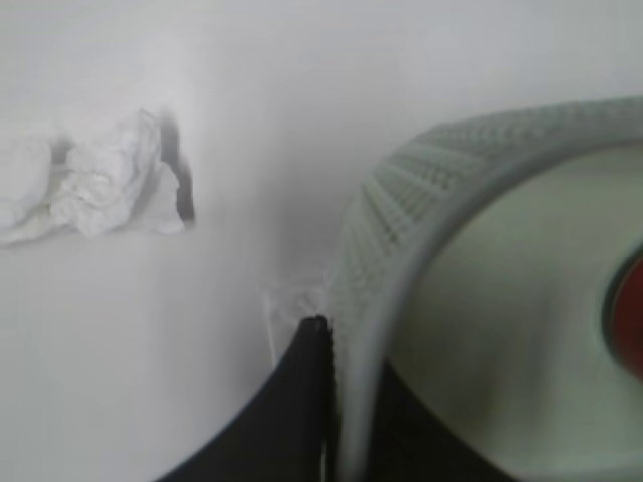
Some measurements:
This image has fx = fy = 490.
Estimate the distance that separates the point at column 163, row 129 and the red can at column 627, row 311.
6.9 inches.
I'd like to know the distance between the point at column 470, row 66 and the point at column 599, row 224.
3.3 inches.
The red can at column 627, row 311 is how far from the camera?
6.4 inches.
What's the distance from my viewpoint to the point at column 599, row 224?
6.2 inches.
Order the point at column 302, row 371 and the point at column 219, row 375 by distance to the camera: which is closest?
The point at column 302, row 371.
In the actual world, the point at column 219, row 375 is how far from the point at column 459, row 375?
4.1 inches.
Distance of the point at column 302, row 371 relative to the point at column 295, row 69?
5.4 inches.
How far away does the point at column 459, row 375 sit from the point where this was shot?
6.3 inches.
